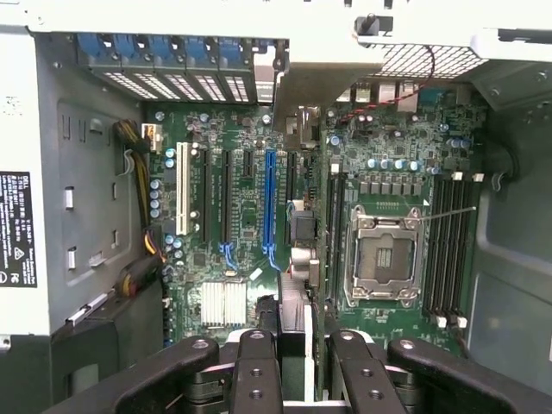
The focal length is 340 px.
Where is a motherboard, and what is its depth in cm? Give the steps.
Position in the image: (236, 198)
Edge pixels: (150, 213), (475, 221)
Size in pixels = √((475 − 150)² + (221 − 213)²) = 325 px
Physical size ≈ 31.6 cm
Distance = focal length × physical size ÷ size in pixels = 340 × 31.6 ÷ 325 = 33.1 cm
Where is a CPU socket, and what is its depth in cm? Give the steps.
Position in the image: (384, 245)
Edge pixels: (381, 299), (385, 216)
Size in pixels = √((385 − 381)² + (299 − 216)²) = 83 px
Physical size ≈ 8.3 cm
Distance = focal length × physical size ÷ size in pixels = 340 × 8.3 ÷ 83 = 34.0 cm
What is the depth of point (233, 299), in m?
0.333
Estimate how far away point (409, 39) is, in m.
0.171
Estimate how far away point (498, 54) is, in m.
0.188
